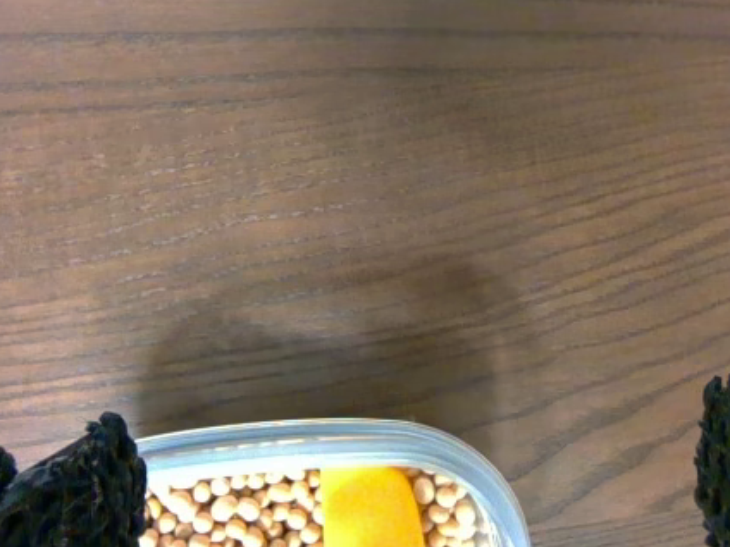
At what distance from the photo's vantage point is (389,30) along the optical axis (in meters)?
0.23

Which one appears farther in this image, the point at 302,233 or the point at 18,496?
the point at 302,233

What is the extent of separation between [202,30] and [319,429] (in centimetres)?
16.6

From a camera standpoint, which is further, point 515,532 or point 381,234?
point 381,234

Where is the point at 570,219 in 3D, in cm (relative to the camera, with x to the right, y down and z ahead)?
(8.6, -2.3, 22.7)

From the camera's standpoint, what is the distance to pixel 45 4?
22.9 cm

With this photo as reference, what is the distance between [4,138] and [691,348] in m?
0.29

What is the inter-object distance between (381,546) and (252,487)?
0.156 ft

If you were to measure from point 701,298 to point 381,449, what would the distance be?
0.519 feet

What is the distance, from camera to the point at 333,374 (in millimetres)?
231

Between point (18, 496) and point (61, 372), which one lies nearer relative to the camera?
point (18, 496)

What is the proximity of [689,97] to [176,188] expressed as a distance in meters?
0.22

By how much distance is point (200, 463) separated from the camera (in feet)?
0.54

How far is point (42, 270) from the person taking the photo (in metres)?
0.23

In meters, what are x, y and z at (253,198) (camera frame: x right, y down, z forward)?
(-0.044, -0.030, 0.229)

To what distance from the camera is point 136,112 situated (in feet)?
0.75

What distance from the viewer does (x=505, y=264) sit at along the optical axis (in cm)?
22.8

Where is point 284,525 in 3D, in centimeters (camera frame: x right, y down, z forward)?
(-2.6, 8.5, 19.2)

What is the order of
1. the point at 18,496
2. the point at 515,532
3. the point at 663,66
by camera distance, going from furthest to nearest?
the point at 663,66, the point at 515,532, the point at 18,496

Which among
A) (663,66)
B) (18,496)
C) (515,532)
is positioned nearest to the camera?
(18,496)

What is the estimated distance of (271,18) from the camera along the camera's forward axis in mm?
227

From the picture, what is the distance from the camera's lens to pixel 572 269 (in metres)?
0.23

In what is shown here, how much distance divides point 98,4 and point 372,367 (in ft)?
0.60
